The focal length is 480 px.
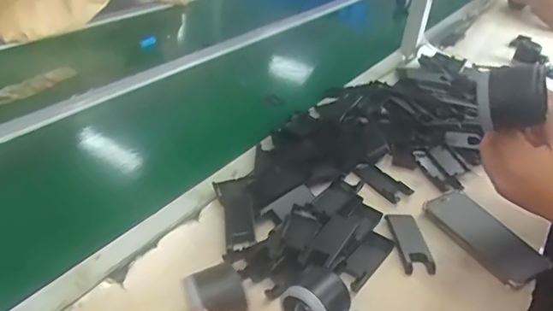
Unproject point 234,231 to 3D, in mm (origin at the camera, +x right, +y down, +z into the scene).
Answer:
(-54, 98, 616)

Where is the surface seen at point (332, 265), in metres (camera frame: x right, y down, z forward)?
(0.069, 0.135, 0.590)

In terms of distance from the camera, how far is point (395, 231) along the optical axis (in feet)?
2.151

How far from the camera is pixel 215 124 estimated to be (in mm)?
1755

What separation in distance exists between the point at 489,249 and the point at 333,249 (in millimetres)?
219

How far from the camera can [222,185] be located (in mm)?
691

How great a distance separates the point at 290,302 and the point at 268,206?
167 mm

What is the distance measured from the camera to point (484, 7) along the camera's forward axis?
1.675 m

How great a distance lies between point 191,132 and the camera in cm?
179.8

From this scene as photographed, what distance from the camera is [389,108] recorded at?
0.938m

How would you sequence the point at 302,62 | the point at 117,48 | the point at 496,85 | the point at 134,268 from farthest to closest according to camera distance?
the point at 302,62 > the point at 117,48 > the point at 134,268 > the point at 496,85

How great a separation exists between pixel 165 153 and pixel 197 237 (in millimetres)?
1293

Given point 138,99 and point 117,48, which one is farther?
point 138,99

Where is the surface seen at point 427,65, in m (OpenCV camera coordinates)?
(0.358, -0.214, 1.143)

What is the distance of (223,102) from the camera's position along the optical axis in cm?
169.4

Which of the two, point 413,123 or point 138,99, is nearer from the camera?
point 413,123

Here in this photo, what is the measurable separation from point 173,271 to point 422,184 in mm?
408

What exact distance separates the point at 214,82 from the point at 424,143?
97.2 cm

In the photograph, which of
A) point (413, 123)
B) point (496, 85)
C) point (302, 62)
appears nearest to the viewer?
point (496, 85)

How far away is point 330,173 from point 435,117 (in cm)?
27.3

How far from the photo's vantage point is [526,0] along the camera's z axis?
71.41 inches

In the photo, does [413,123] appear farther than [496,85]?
Yes

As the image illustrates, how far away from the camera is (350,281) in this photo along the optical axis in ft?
1.885
